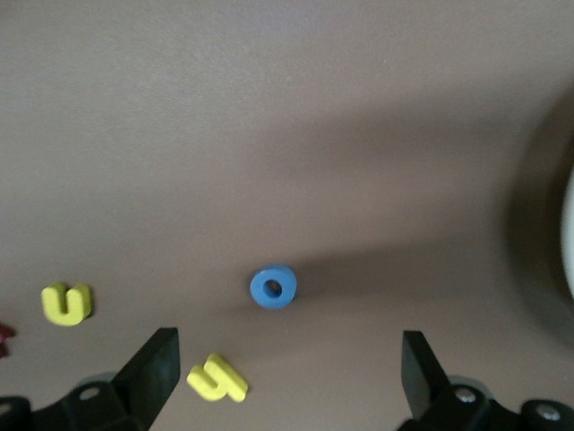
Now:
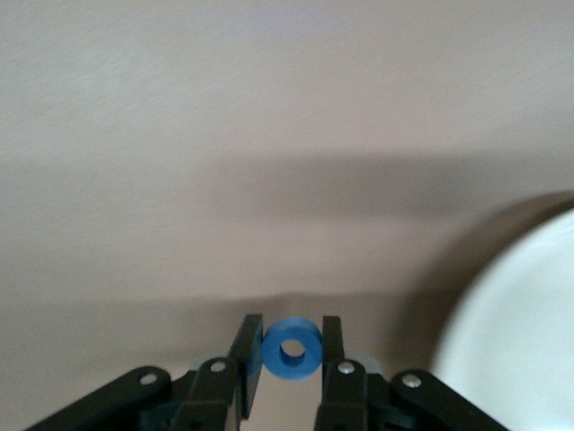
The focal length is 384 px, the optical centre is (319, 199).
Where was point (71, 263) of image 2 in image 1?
[209, 186]
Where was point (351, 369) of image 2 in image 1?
on the gripper
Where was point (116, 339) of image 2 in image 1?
[259, 248]
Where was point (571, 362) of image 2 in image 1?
out of view
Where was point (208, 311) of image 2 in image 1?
[335, 209]
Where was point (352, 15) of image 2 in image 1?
out of view
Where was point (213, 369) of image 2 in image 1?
on the gripper
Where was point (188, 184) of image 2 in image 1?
[297, 92]
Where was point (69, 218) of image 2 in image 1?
[200, 146]
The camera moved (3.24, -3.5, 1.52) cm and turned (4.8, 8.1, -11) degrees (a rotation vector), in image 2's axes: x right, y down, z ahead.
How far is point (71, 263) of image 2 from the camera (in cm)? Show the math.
Same point in image 1: (209, 186)
Lens distortion: small
Without the rotation = (209, 186) rotated by (-4.8, -8.1, 11) degrees = (150, 191)
Shift in x = 150 - 71 = 79 px
Pixels from centre = 150 - 319 = -169 px
Depth = (focal length * move right - pixels from centre * move ahead) / shift = (384 * 3.24 - (-169) * 1.52) / 79 = (1244.16 - (-256.88)) / 79 = 1501.04 / 79 = 19.0 cm
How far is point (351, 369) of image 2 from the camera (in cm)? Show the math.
Same point in image 1: it moves with the camera, so can't triangulate
Depth: about 11.6 cm
